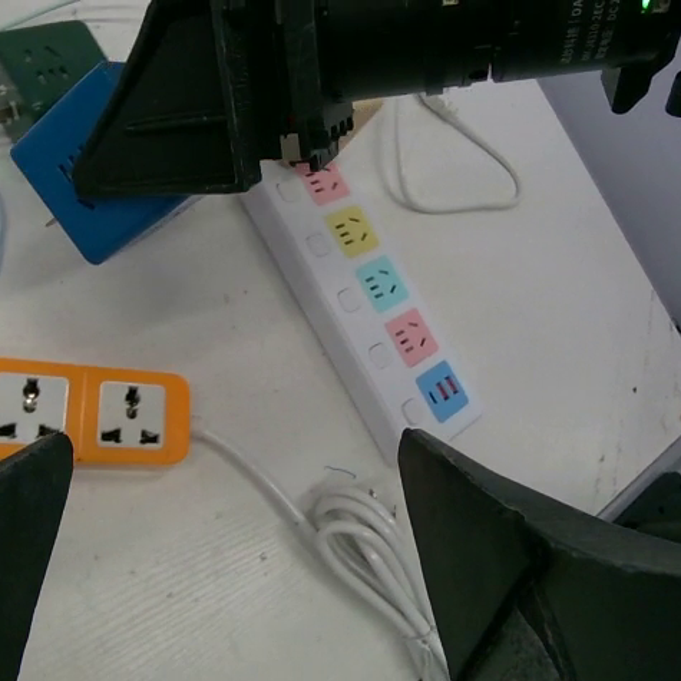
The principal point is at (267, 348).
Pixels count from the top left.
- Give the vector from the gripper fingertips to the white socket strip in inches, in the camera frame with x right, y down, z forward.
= 2.9, -1.8, 8.7
